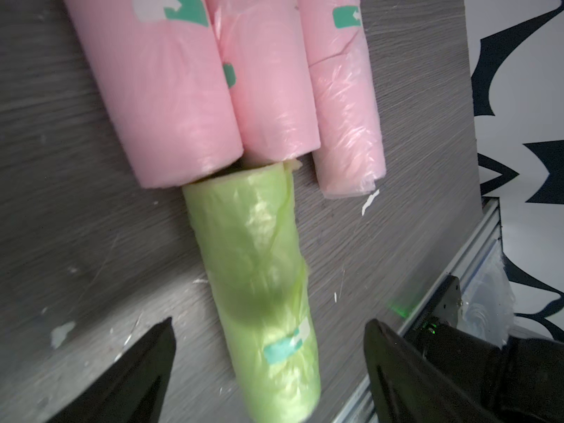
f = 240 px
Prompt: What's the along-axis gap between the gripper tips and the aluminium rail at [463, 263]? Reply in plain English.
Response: 22.4 centimeters or so.

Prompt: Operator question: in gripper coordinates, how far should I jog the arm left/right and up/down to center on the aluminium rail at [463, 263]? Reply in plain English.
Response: Go 30.6 centimeters to the right and 15.4 centimeters down.

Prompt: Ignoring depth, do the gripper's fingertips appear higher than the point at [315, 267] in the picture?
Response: No.

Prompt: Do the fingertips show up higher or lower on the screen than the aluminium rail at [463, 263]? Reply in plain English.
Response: The fingertips are lower in the frame.

